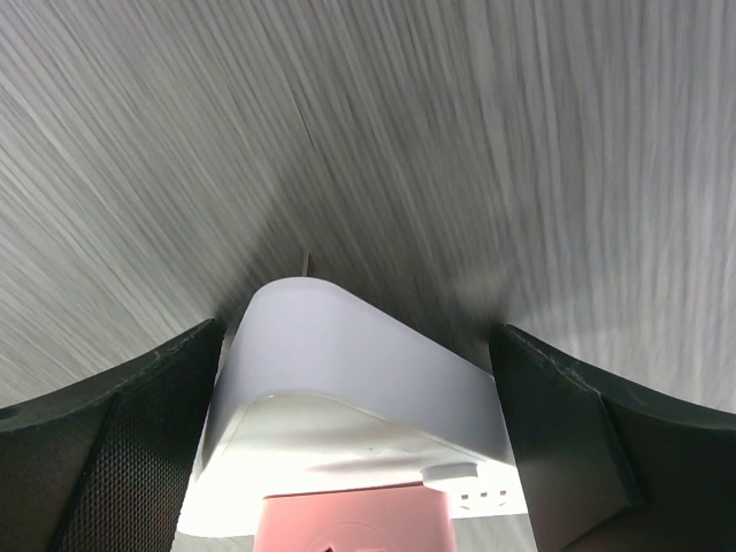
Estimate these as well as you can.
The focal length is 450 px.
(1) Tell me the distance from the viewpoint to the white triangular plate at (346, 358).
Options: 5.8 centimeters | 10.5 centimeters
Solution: 10.5 centimeters
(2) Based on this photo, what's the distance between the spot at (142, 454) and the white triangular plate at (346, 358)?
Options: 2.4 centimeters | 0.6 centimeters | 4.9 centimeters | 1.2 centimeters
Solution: 4.9 centimeters
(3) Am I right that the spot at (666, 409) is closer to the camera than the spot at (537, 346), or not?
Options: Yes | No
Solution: Yes
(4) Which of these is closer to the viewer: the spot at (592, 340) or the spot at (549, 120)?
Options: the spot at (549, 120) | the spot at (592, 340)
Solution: the spot at (549, 120)
